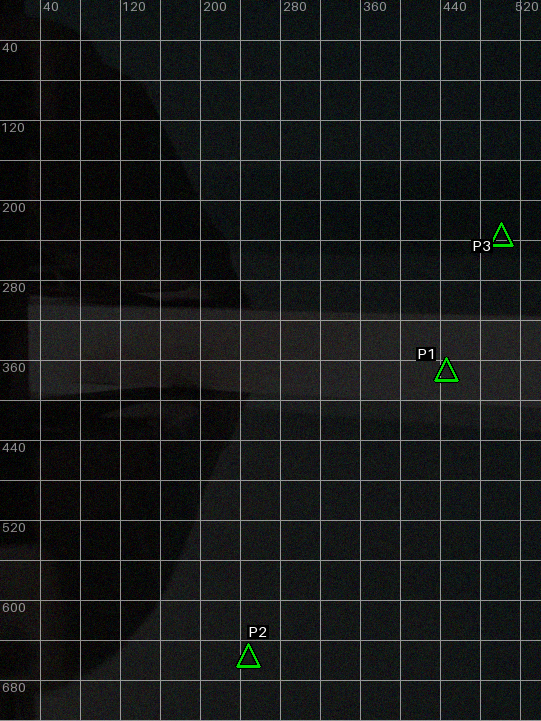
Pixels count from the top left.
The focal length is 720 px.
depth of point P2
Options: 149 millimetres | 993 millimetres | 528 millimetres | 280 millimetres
280 millimetres

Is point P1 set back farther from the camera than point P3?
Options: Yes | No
No

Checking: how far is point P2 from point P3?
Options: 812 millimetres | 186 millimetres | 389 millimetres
186 millimetres

